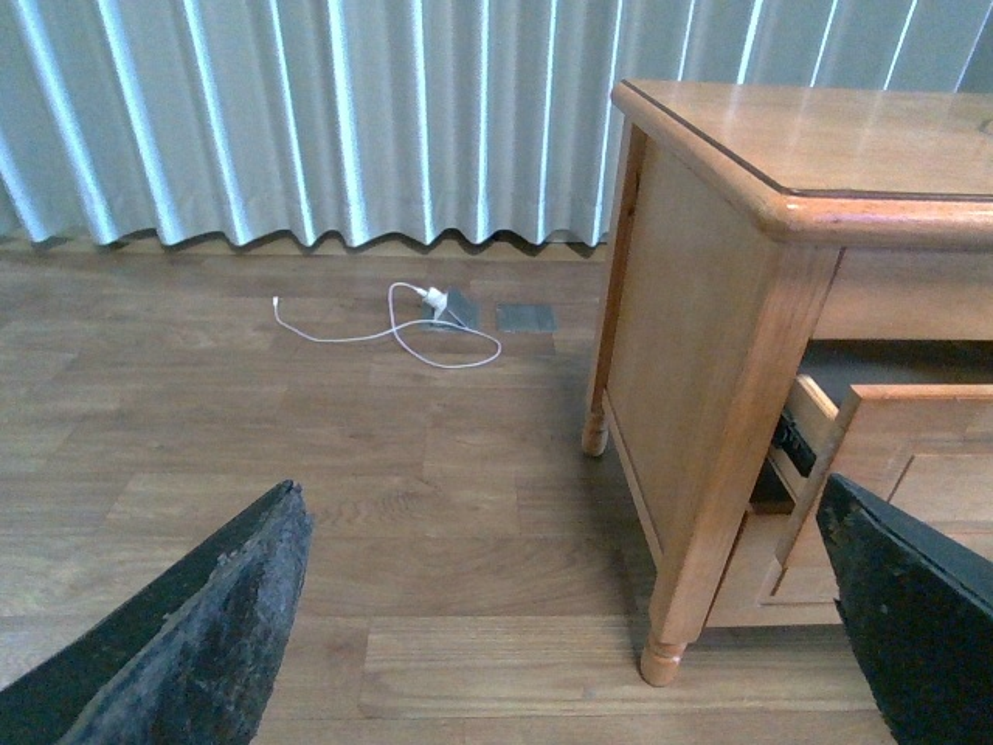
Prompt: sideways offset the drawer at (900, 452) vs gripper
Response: My estimate is 8.5 inches to the right.

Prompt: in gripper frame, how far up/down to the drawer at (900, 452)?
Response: It's 5.4 inches down.

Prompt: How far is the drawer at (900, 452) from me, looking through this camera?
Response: 13.3 inches, roughly.

